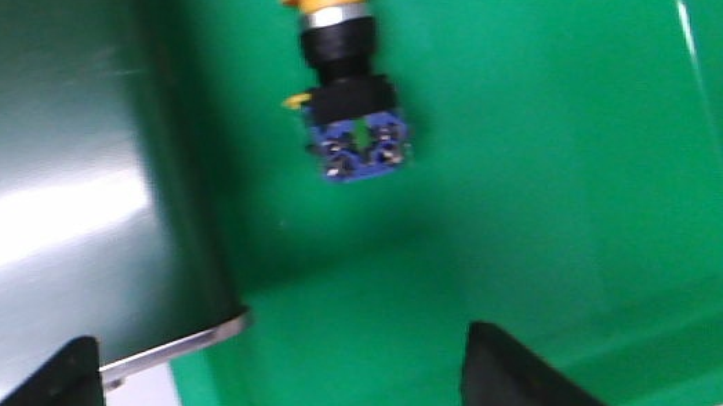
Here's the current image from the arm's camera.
Could you tell me how far to the left or right the green tray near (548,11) is from the fingers in inches?
=> 4.2 right
Using the camera on my hand, how far up or down is the green tray from where I point in inches?
=> 1.7 up
From this vantage point, how far off is the green tray in inches? Leave out the unit.
=> 11.1
